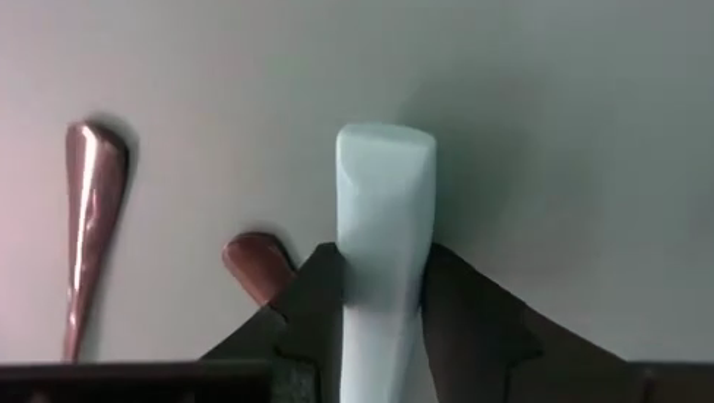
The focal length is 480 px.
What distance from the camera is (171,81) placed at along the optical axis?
100 mm

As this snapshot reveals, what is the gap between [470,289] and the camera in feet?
0.268

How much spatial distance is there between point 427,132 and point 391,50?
17mm

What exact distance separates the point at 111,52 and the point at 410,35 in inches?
2.55

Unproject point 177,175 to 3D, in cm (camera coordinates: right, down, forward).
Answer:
(-4.3, -0.6, 11.1)

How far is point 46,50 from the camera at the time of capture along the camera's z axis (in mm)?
103

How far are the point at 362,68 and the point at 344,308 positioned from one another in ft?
0.165

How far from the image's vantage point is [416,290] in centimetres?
10.1

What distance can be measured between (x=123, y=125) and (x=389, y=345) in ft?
0.260

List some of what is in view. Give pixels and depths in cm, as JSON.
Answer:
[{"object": "dark metal handle", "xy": [91, 213], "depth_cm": 12.1}, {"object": "pale blue spoon handle", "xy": [382, 213], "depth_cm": 9.0}]

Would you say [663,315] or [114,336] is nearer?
[663,315]

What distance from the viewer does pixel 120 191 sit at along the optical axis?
0.117m

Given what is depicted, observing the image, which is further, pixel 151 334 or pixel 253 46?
pixel 151 334

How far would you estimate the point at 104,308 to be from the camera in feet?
0.455

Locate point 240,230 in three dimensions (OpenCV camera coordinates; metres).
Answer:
(-0.028, 0.007, 0.115)

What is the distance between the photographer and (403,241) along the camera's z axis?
0.305ft

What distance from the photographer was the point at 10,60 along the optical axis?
10.6 cm

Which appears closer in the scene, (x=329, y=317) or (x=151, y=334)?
(x=329, y=317)
